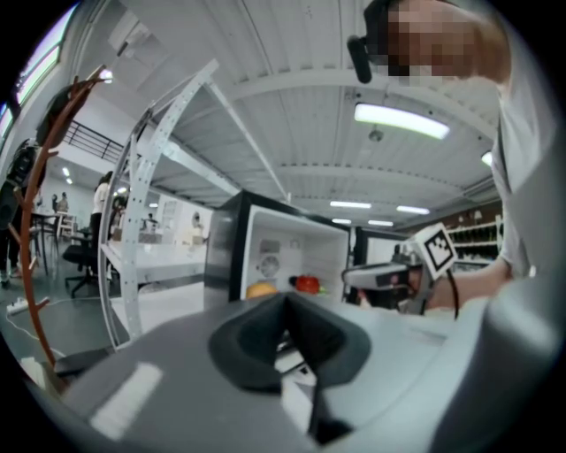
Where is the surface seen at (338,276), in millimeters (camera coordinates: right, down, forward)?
(192, 180, 446)

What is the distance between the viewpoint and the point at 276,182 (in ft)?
4.879

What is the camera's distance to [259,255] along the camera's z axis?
457mm

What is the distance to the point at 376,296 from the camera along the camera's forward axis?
189 mm

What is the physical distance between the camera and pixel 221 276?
0.779ft

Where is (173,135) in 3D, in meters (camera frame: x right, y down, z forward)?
(-0.838, -0.686, 0.711)

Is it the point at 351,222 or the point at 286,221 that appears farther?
the point at 351,222

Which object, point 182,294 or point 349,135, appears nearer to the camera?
point 182,294

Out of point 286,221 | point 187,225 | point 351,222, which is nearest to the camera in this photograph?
point 286,221

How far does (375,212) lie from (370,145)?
12.831ft

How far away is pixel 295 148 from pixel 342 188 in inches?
79.84

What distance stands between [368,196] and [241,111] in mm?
4127

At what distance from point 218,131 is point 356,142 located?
212.1cm

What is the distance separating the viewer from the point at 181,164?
39.0 cm

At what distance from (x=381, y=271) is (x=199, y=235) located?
4.267m

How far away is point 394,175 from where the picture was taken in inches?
92.88

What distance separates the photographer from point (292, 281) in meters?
0.524

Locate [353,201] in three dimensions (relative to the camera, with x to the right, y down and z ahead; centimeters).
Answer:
(229.4, -85.7, 416.2)

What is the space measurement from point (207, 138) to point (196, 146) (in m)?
0.175

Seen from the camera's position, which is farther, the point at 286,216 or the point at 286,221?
the point at 286,221

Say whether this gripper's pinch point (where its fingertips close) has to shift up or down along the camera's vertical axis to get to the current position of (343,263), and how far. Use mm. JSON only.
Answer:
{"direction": "down", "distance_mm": 76}

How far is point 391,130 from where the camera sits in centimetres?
139.2

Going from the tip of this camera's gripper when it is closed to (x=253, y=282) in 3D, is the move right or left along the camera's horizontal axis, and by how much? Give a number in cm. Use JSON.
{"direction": "left", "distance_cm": 11.8}

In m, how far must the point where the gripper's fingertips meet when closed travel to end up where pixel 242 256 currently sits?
0.128

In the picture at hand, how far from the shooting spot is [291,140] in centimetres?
203.7

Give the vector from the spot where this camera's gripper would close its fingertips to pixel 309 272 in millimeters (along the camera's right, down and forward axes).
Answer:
(98, 144, 435)

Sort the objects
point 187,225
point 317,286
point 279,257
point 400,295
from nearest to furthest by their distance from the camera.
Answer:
point 400,295, point 317,286, point 279,257, point 187,225
